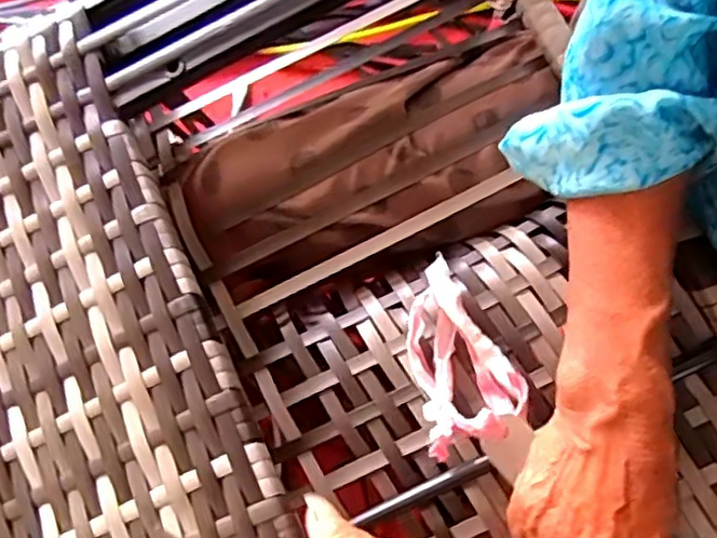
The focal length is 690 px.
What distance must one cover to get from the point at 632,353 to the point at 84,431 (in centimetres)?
27.7

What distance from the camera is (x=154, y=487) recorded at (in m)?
0.353

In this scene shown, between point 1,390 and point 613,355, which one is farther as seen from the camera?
point 1,390

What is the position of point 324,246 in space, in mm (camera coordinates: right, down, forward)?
(-20, -13, 417)

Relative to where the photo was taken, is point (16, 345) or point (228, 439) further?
point (16, 345)

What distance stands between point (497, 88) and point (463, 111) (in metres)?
0.027

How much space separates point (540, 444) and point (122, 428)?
213 mm

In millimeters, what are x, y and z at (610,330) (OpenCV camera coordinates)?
(116, 28, 313)

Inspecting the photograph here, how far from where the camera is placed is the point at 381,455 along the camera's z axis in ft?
1.285

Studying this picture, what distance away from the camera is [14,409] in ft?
1.249

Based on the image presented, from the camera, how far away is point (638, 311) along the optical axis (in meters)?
0.308

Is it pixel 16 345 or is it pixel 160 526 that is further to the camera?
pixel 16 345

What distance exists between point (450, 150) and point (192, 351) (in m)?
0.185

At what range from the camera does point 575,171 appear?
31.2 cm

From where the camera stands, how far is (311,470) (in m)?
0.399

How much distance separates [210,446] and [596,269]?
0.207 metres

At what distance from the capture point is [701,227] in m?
0.368

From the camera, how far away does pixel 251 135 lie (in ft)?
1.363

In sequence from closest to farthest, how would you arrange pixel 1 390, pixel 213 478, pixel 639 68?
pixel 639 68 → pixel 213 478 → pixel 1 390

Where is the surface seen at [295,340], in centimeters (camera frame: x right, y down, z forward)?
(-3.8, 4.3, 41.5)

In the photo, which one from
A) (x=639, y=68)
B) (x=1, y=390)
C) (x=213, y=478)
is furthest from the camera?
(x=1, y=390)

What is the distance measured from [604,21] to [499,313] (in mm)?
166

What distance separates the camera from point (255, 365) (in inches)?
16.41
